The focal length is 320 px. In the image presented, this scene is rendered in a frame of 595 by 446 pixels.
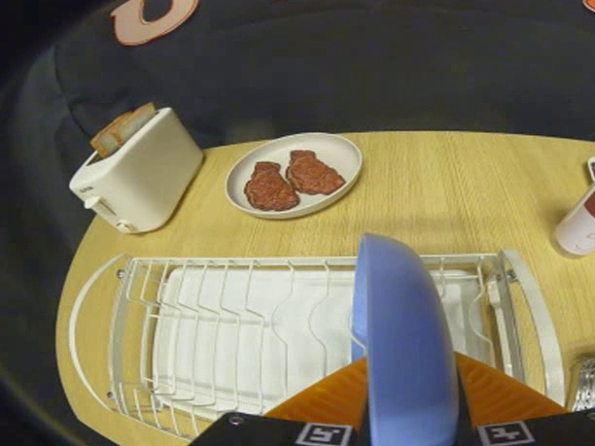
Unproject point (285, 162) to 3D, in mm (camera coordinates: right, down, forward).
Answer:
(-21, -98, 451)

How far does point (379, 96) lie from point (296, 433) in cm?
51.3

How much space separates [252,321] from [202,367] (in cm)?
8.9

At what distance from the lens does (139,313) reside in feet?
1.26

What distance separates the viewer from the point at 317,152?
0.45 metres

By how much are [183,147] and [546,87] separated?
1.920 ft

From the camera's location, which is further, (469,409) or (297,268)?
(297,268)

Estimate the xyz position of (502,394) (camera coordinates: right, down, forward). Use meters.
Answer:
(0.064, 0.068, 0.076)

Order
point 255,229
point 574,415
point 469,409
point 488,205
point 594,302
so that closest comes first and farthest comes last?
point 574,415 → point 469,409 → point 594,302 → point 488,205 → point 255,229

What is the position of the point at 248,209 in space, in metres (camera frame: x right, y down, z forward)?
(-0.063, -0.020, 0.398)

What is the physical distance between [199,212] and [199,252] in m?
0.07

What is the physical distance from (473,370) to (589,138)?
584 mm

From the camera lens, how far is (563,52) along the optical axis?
28.8 cm

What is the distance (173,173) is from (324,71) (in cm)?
28.8

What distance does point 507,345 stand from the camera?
0.755 ft

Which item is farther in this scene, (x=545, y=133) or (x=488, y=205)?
(x=545, y=133)

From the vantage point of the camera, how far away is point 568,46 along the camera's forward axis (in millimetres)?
275

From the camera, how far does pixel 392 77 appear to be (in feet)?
1.42

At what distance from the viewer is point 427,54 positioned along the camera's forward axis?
0.38 meters

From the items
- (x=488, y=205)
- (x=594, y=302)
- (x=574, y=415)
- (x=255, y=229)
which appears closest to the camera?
(x=574, y=415)

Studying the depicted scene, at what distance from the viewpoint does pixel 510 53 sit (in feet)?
1.08

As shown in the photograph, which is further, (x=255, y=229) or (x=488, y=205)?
(x=255, y=229)

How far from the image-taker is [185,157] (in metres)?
0.49
